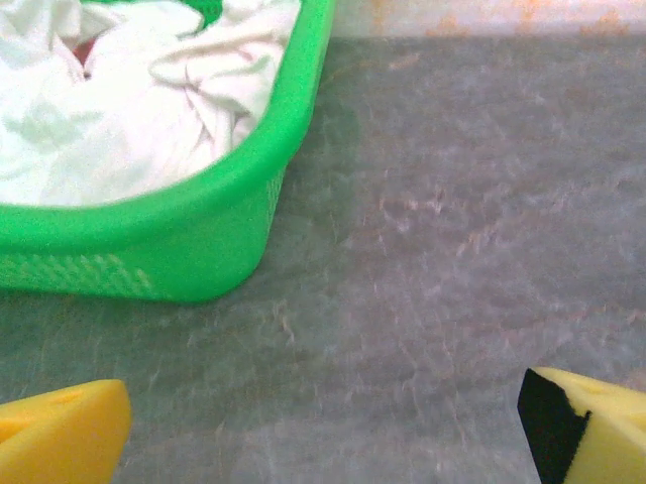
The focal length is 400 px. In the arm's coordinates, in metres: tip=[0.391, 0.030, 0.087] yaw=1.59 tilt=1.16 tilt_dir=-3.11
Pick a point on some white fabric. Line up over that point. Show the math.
White fabric: at (172, 98)
Going straight down, the gripper lands at: (334, 461)
Offset right in the image ≈ -0.093 m
Offset up in the image ≈ 0.191 m
Image right, in the arm's axes = (cos(yaw), sin(yaw)) = (cos(1.59), sin(1.59)) = (-0.019, 1.000)
Image up, in the arm's axes = (-sin(yaw), cos(yaw)) = (-1.000, -0.019)
Move = offset right · image right + offset up · image up = -0.093 · (-0.019, 1.000) + 0.191 · (-1.000, -0.019) = (-0.189, -0.097) m
Goal = tip + move = (0.391, 0.030) + (-0.189, -0.097) = (0.202, -0.067) m
Distance to move = √((-0.189)² + (-0.097)²) = 0.212 m
Lined up before the move (within 0.02 m)? 0.212 ≥ 0.02, so no
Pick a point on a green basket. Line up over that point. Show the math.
Green basket: at (185, 256)
Going straight down, the gripper lands at: (334, 461)
Offset right in the image ≈ -0.053 m
Offset up in the image ≈ 0.059 m
Image right, in the arm's axes = (cos(yaw), sin(yaw)) = (cos(1.59), sin(1.59)) = (-0.019, 1.000)
Image up, in the arm's axes = (-sin(yaw), cos(yaw)) = (-1.000, -0.019)
Move = offset right · image right + offset up · image up = -0.053 · (-0.019, 1.000) + 0.059 · (-1.000, -0.019) = (-0.058, -0.054) m
Goal = tip + move = (0.391, 0.030) + (-0.058, -0.054) = (0.333, -0.024) m
Distance to move = √((-0.058)² + (-0.054)²) = 0.079 m
Lined up before the move (within 0.02 m)? 0.079 ≥ 0.02, so no
